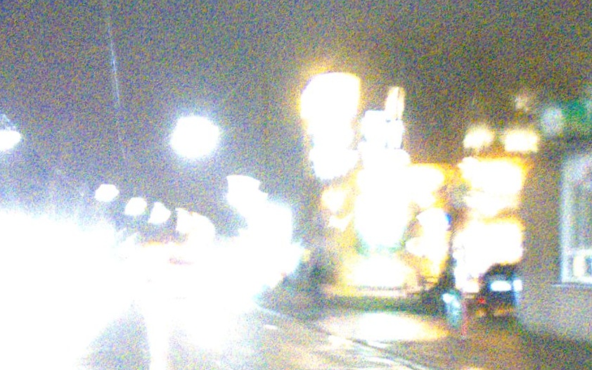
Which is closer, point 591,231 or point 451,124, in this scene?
point 591,231

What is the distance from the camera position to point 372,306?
3716cm

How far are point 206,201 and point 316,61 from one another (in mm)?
26021

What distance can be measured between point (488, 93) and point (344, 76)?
4600 millimetres

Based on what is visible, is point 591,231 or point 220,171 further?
point 220,171

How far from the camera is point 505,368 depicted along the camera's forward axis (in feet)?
53.9

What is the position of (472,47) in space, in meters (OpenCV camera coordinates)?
(5.56, -4.14, 37.22)

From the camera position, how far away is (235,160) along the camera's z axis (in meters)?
61.3

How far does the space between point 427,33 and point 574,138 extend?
16.5 m

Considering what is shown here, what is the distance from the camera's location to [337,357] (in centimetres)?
1953

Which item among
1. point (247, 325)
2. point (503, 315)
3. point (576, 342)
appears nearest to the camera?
point (576, 342)

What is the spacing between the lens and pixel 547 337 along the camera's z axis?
2272cm

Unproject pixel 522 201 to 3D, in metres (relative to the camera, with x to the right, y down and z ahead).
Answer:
(4.68, 0.35, 24.28)

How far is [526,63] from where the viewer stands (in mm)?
35920

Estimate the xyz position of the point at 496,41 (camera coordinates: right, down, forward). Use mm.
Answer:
(6009, -4101, 35579)

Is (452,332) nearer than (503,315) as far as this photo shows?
Yes

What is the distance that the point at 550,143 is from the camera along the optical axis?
73.1 ft

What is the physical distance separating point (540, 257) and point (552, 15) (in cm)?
1458

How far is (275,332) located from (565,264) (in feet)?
130

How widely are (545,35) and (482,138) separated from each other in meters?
3.85

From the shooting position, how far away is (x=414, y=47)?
114 ft

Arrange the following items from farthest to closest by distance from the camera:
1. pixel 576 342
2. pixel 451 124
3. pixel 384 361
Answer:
pixel 451 124 > pixel 576 342 > pixel 384 361

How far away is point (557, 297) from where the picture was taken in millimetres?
22429
